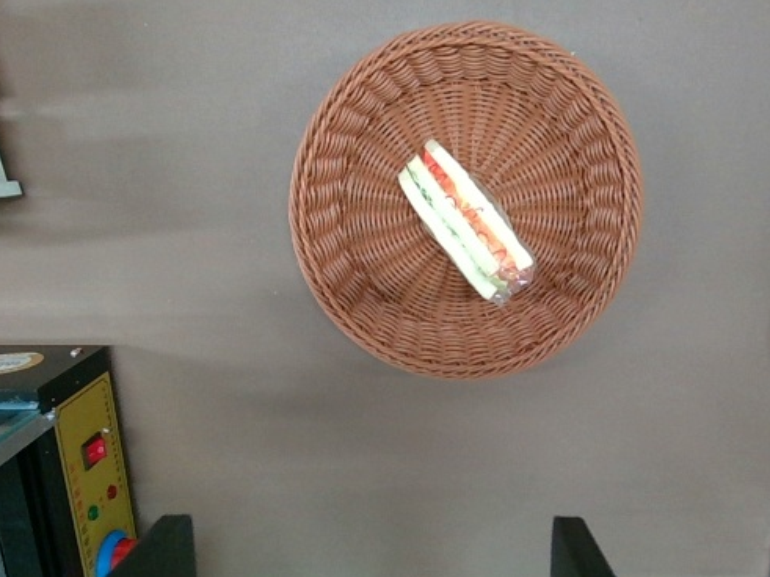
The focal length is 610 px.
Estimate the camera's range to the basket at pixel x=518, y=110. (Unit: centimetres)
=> 52.2 centimetres
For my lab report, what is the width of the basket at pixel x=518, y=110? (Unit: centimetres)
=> 29.0 centimetres
